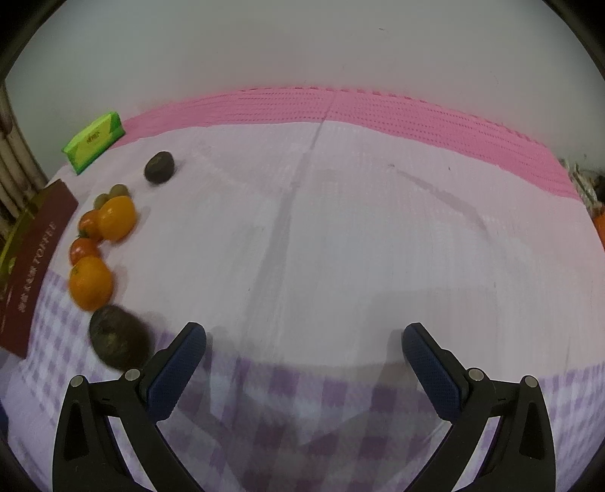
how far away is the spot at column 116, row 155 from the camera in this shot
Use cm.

26.1 cm

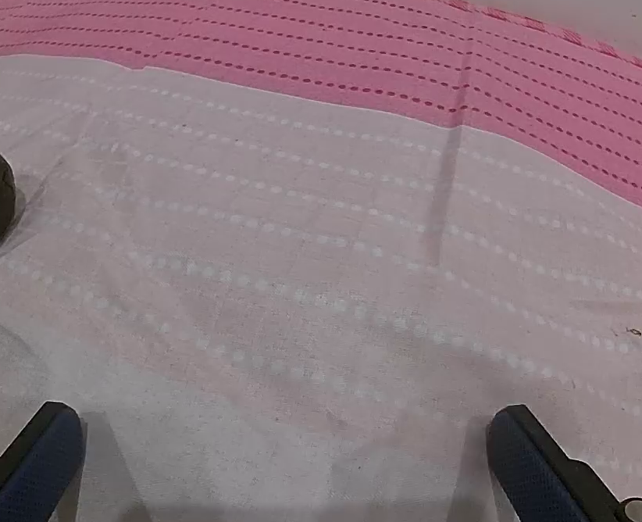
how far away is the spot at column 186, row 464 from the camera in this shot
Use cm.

10.3 cm

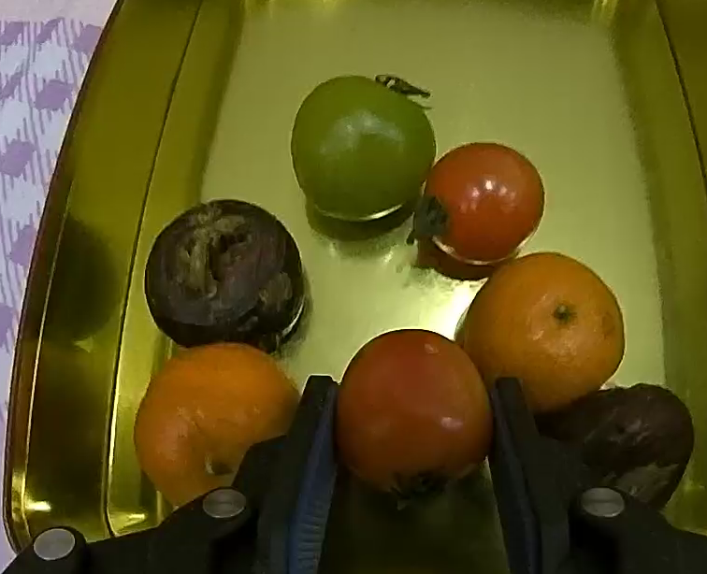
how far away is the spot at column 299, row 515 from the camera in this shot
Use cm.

8.2 cm

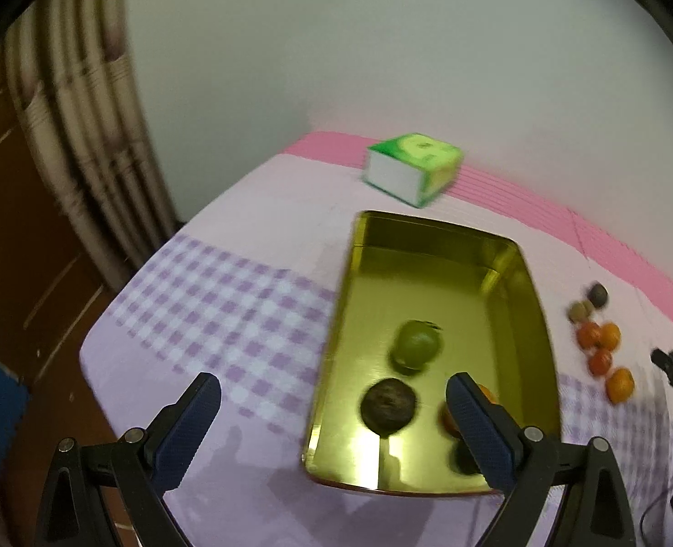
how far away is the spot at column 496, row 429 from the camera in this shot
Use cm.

6.5 cm

